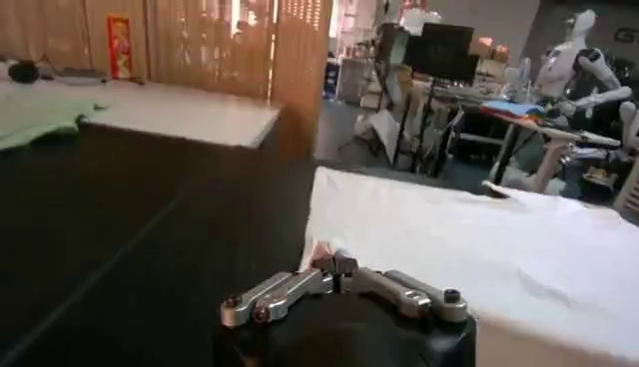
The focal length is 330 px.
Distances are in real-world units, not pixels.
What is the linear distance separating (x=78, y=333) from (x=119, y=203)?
0.688ft

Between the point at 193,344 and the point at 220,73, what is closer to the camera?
the point at 193,344

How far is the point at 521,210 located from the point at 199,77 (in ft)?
3.940

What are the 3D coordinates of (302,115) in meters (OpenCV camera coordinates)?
(-0.053, -0.239, 1.148)

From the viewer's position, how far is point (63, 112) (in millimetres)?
684

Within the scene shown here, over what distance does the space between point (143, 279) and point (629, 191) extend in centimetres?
195.1

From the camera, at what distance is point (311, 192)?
53.2 cm

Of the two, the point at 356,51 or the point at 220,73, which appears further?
the point at 356,51

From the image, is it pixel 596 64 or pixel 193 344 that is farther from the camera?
pixel 596 64

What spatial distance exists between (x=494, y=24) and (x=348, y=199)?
6915 millimetres

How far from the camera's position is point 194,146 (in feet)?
2.134

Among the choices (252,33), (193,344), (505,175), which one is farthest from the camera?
(505,175)

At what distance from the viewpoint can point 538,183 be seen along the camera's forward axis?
175.1 centimetres

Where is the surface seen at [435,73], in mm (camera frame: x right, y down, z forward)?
(824, -770, 2284)

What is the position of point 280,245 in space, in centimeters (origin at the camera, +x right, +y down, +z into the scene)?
(-4.4, 7.3, 39.0)

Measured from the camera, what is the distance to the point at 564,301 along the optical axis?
0.349 metres

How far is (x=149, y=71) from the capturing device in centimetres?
132.5

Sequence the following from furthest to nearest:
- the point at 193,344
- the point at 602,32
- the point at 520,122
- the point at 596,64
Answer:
the point at 602,32 > the point at 596,64 > the point at 520,122 > the point at 193,344

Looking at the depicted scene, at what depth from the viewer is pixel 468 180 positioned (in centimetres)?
328.4

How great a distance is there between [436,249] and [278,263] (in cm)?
20.2

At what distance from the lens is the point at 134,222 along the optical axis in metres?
0.389

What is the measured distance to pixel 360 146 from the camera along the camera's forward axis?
3899 mm

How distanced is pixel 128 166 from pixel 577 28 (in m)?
3.401
